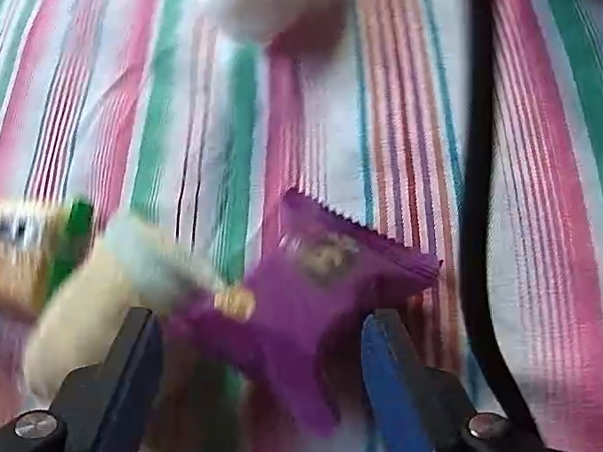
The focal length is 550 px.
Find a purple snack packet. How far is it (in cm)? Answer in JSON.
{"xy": [329, 270], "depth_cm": 15.3}
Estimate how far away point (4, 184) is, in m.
0.284
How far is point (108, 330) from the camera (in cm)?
16.2
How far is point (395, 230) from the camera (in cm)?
17.5
